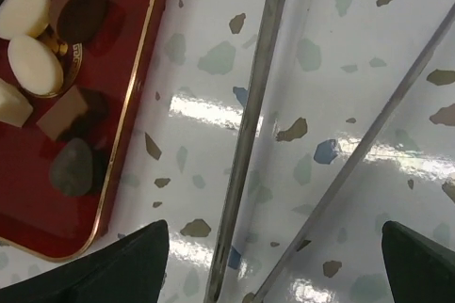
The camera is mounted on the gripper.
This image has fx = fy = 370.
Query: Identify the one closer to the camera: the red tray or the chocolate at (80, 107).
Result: the chocolate
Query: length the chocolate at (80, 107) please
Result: 4 cm
